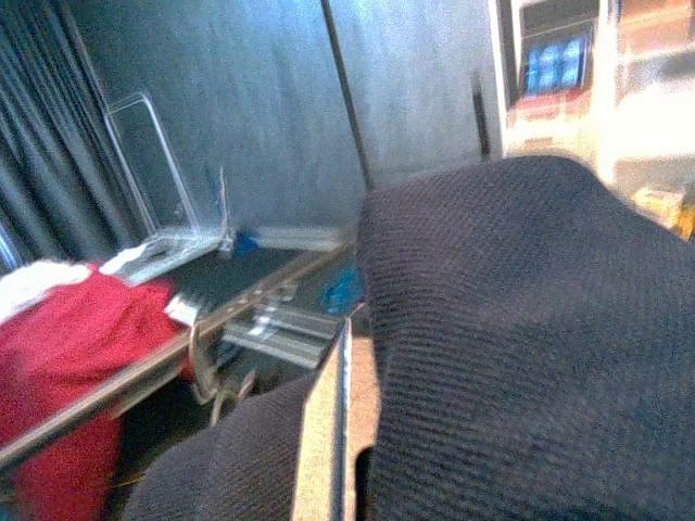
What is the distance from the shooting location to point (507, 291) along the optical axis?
2.69 inches

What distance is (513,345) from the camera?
2.44 inches

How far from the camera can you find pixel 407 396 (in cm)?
6.2

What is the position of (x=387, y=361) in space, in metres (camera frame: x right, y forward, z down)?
(0.006, 0.068, 0.016)

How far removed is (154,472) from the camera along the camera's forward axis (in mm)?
110

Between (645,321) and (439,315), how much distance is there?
0.098ft

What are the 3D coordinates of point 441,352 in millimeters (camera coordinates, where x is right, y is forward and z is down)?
(13, 62, 13)

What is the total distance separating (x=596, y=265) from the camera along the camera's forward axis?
0.074 metres

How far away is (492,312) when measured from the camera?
6.5 centimetres

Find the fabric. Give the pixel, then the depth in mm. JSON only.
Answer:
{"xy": [522, 326], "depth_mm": 64}

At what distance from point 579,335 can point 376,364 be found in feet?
0.099

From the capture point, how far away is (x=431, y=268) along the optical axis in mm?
71

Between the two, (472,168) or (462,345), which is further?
(472,168)

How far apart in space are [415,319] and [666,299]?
38 millimetres

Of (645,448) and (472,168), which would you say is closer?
(645,448)

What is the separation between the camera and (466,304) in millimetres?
66

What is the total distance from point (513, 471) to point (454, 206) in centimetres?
4.3
